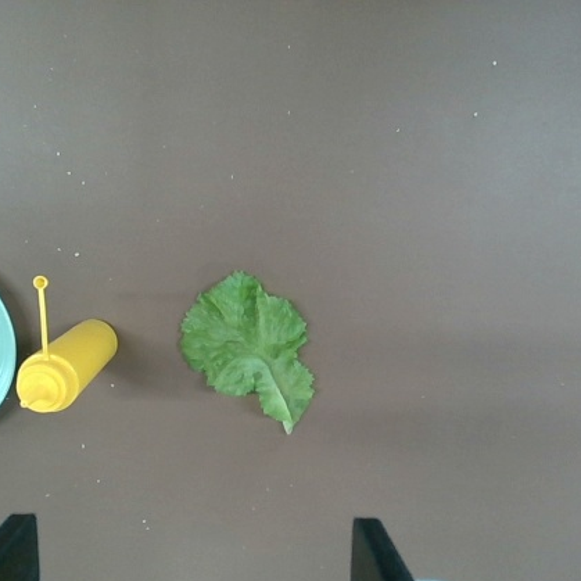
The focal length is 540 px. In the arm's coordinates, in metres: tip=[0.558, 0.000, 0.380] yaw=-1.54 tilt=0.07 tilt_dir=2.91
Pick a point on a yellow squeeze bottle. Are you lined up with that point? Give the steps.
Yellow squeeze bottle: pixel (54, 375)
Spot straight below the gripper: (227, 325)
Error right in the picture ≈ -0.125 m
Error up in the picture ≈ -0.012 m
Picture right, in the arm's axes = (cos(yaw), sin(yaw)) = (cos(-1.54), sin(-1.54)) = (0.031, -1.000)
Picture up, in the arm's axes = (-sin(yaw), cos(yaw)) = (1.000, 0.031)
Move = error right × picture right + error up × picture up = -0.125 × (0.031, -1.000) + (-0.012) × (1.000, 0.031) = (-0.016, 0.125) m
Goal = tip + move = (0.558, 0.000) + (-0.016, 0.125) = (0.542, 0.125) m
Length of the move = √((-0.016)² + 0.125²) = 0.126 m
Lined up (within 0.02 m)? 0.126 ≥ 0.02, so no
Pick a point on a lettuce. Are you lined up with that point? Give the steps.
Lettuce: pixel (241, 333)
Spot straight below the gripper: (227, 325)
Error right in the picture ≈ 0.014 m
Error up in the picture ≈ -0.008 m
Picture right, in the arm's axes = (cos(yaw), sin(yaw)) = (cos(-1.54), sin(-1.54)) = (0.031, -1.000)
Picture up, in the arm's axes = (-sin(yaw), cos(yaw)) = (1.000, 0.031)
Move = error right × picture right + error up × picture up = 0.014 × (0.031, -1.000) + (-0.008) × (1.000, 0.031) = (-0.008, -0.014) m
Goal = tip + move = (0.558, 0.000) + (-0.008, -0.014) = (0.550, -0.014) m
Length of the move = √((-0.008)² + (-0.014)²) = 0.016 m
Lined up (within 0.02 m)? 0.016 < 0.02, so yes
